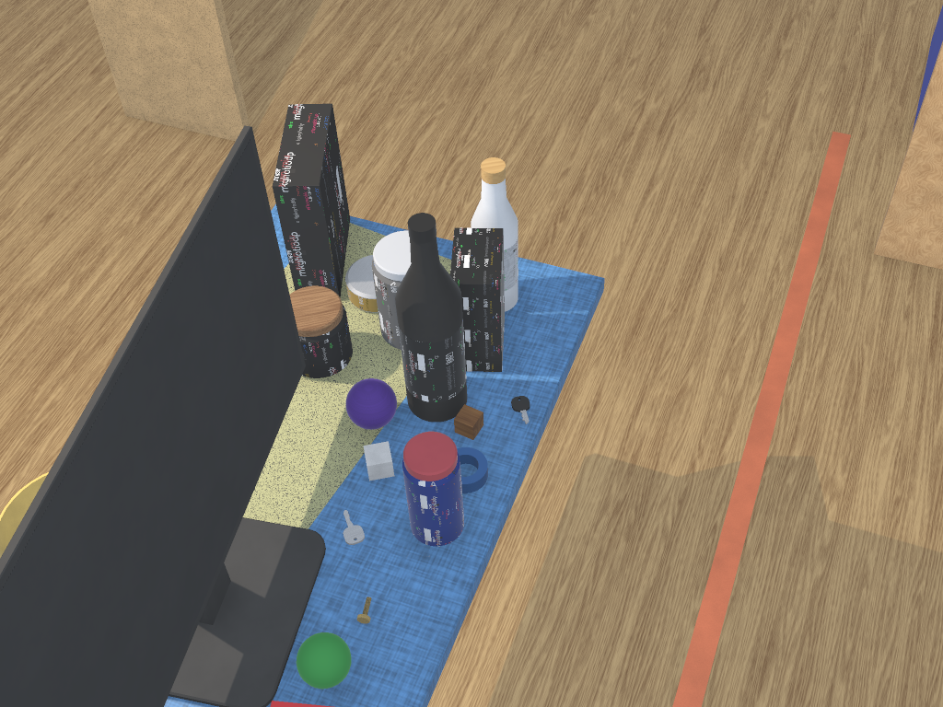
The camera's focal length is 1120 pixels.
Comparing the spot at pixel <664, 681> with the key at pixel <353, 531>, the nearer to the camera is the key at pixel <353, 531>.
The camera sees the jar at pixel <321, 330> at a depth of 4.5 ft.
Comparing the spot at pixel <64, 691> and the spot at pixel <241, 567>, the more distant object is the spot at pixel <241, 567>.
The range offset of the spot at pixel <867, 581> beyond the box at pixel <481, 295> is 3.1 ft.
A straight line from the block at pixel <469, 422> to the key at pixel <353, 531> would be 0.6 ft long.
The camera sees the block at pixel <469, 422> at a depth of 4.5 ft.
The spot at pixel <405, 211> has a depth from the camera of 10.0 ft.
